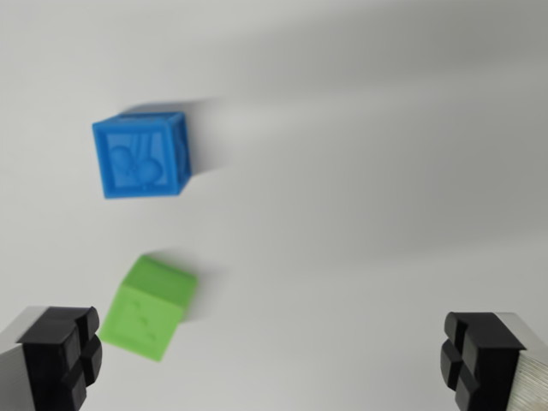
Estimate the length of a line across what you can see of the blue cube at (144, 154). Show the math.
True size ≈ 6.7 cm
Endpoints: (98, 160), (187, 149)
Apparent size = √((187 - 98)² + (160 - 149)²) = 90 px
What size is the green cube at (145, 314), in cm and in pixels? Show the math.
True size ≈ 7.4 cm
Endpoints: (130, 350), (167, 266)
Apparent size = √((167 - 130)² + (350 - 266)²) = 92 px
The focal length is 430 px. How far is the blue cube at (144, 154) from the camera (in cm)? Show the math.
Distance from the camera = focal length · true size / apparent size = 430 · 6.7 / 90 = 32.0 cm
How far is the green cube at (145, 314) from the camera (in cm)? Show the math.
Distance from the camera = focal length · true size / apparent size = 430 · 7.4 / 92 = 34.6 cm
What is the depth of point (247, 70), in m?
0.337
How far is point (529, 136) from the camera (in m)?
0.356
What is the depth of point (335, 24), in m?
0.328
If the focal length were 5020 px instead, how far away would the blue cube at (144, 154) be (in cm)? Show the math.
Distance from the camera = focal length · true size / apparent size = 5020 · 6.7 / 90 = 373.7 cm
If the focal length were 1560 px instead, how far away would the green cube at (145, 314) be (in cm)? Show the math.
Distance from the camera = focal length · true size / apparent size = 1560 · 7.4 / 92 = 125.5 cm
